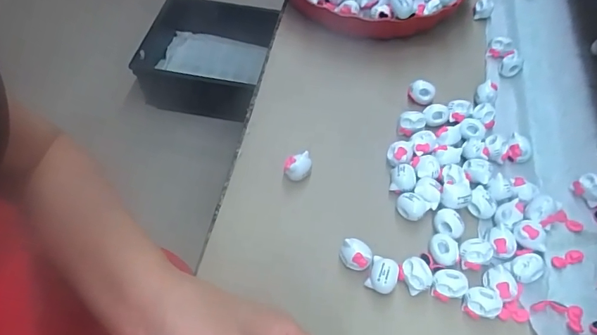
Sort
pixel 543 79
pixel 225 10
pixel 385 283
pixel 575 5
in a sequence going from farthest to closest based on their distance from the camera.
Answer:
1. pixel 225 10
2. pixel 575 5
3. pixel 543 79
4. pixel 385 283

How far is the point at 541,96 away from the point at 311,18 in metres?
0.26

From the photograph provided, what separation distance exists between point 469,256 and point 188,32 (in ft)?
4.34

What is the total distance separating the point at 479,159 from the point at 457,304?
13.0cm

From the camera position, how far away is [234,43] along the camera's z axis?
1.44 metres

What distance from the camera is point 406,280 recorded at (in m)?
0.32

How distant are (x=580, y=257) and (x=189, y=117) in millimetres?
1175

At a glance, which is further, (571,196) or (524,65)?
(524,65)

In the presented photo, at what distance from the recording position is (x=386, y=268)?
31.7 cm

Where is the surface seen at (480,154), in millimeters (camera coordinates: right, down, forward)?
(163, -12, 377)

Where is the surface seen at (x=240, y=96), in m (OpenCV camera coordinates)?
(-0.170, -0.207, 1.229)

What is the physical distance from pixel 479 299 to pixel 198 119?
1145mm

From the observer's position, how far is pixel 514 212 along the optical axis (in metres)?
0.35

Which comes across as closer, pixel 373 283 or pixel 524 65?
pixel 373 283

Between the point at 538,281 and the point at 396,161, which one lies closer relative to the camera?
the point at 538,281

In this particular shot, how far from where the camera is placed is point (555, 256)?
334mm

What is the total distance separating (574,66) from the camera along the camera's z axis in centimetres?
45.1

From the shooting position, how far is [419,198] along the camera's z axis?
0.35 metres

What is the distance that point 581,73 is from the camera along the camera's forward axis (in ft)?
1.46

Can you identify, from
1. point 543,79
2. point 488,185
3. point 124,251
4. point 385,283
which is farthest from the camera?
point 543,79

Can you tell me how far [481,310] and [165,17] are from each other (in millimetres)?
1366

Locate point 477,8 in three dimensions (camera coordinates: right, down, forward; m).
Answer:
(0.211, -0.187, 0.496)

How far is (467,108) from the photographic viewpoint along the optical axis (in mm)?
411
